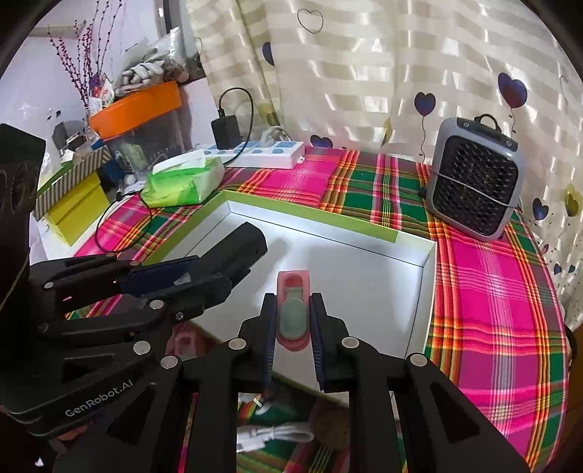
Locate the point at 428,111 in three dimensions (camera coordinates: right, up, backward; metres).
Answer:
(0.234, 0.224, -0.276)

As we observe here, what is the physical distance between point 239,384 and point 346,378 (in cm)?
3.7

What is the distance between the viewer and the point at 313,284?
7.62 inches

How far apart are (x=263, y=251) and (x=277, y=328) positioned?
0.198 ft

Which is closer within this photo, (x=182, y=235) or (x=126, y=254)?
(x=182, y=235)

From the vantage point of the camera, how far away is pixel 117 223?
0.32 m

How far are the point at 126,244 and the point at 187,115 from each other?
0.41 metres

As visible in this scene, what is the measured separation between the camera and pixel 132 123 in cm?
34.2

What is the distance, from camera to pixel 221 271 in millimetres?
129

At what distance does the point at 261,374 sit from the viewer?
2.68 inches

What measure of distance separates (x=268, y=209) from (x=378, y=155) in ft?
0.90

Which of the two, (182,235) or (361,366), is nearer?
(361,366)

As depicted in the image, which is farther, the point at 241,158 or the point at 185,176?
the point at 241,158

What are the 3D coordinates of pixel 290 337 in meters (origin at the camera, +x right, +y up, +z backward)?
(0.000, -0.047, -0.105)

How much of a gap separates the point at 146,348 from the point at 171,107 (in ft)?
1.85

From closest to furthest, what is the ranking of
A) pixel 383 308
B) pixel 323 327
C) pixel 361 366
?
pixel 361 366, pixel 323 327, pixel 383 308

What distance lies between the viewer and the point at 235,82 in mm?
365

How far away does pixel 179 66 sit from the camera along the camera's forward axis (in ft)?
1.18

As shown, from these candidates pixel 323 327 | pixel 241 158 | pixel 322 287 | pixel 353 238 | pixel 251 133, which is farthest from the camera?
pixel 251 133

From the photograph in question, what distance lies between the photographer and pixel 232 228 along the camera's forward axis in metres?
0.26

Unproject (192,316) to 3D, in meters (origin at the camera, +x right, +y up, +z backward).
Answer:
(-0.050, -0.037, -0.102)

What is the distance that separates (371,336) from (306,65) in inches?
16.14

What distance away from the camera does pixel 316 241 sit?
0.753 ft
